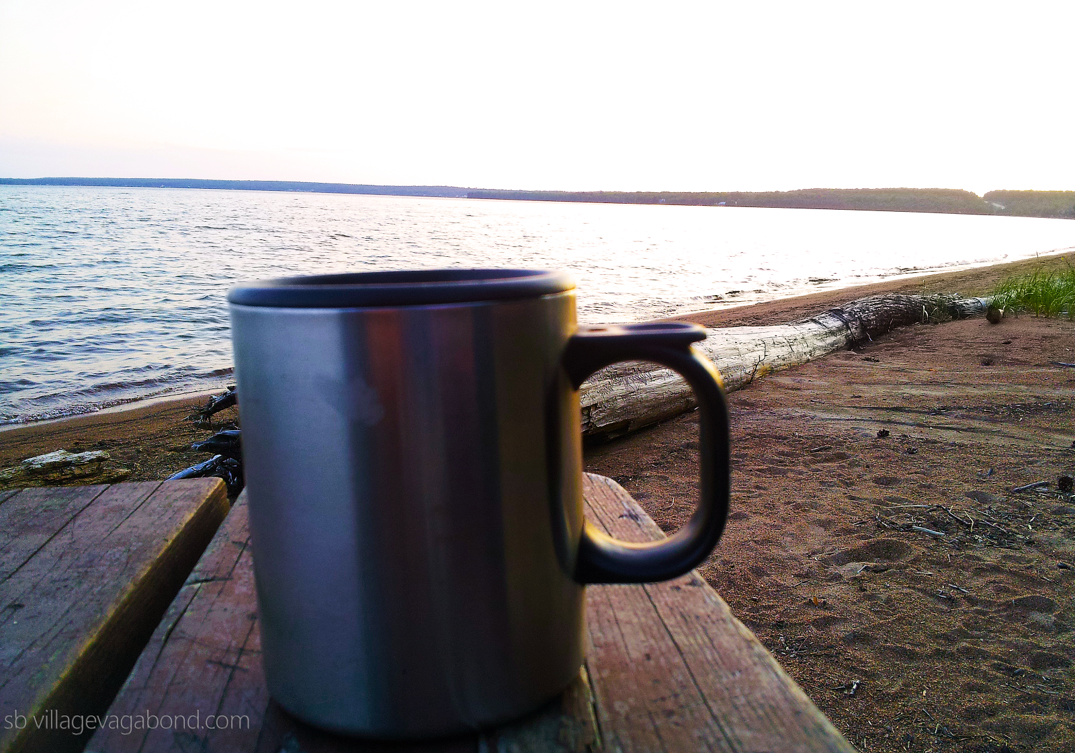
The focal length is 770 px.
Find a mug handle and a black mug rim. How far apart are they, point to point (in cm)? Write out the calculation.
Mug handle: at (712, 451), depth ≈ 20.5 cm
Black mug rim: at (399, 288), depth ≈ 17.5 cm
Gap in the image plane ≈ 8.7 cm
Depth gap = 20.5 − 17.5 = 3.0 cm
Total distance = √(gap in the image plane² + depth gap²) = √(8.7² + 3.0²) = 9.2 cm
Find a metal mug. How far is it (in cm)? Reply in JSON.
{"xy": [439, 489], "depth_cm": 18.0}
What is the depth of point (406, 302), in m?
0.175
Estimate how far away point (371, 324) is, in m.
0.175
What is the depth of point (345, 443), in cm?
18.0
